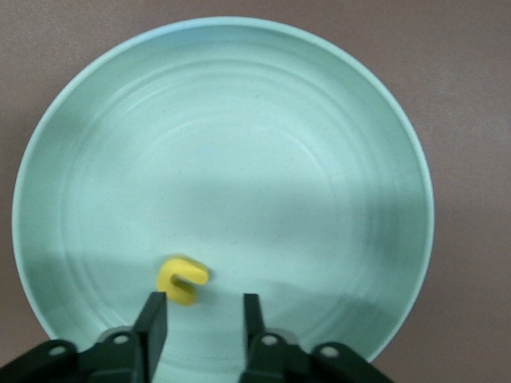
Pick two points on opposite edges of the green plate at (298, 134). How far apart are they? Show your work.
Real span ≈ 19.4 cm
Opposite edges: (17, 262), (422, 151)
Apparent span = √((422 - 17)² + (262 - 151)²) = 420 px
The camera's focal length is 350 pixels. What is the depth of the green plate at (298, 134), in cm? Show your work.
Depth = focal length × real span / apparent span = 350 × 19.4 / 420 = 16.2 cm
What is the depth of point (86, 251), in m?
0.178
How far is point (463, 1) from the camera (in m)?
0.172
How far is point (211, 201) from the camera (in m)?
0.180
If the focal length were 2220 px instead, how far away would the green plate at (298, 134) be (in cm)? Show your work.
Depth = focal length × real span / apparent span = 2220 × 19.4 / 420 = 102.5 cm
